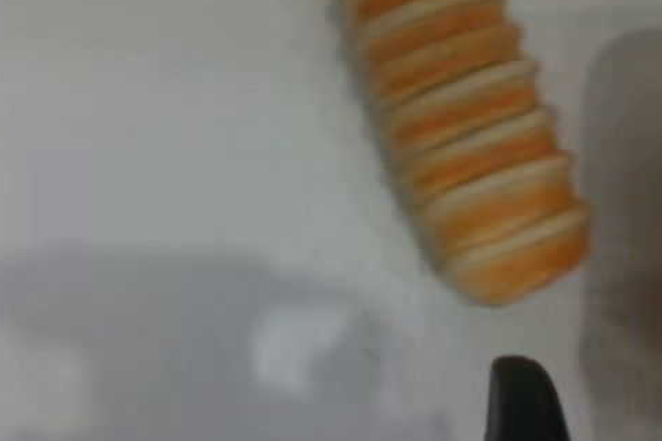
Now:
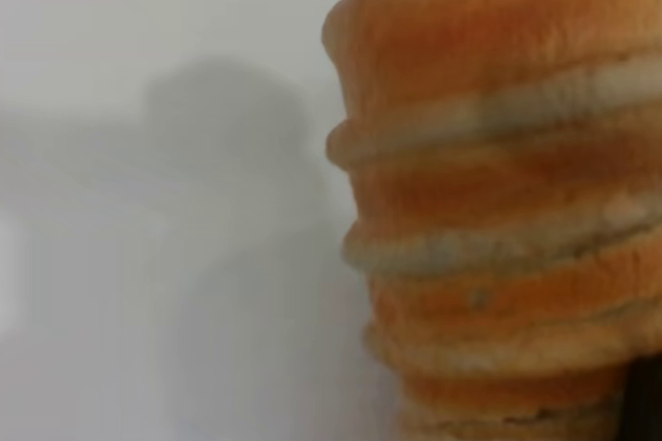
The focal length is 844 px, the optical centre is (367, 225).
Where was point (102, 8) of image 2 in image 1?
out of view
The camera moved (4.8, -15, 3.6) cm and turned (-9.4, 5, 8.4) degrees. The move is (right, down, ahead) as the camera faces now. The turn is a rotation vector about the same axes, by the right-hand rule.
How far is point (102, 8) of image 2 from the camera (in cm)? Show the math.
Same point in image 1: out of view, so can't triangulate
Estimated depth ≈ 25.6 cm
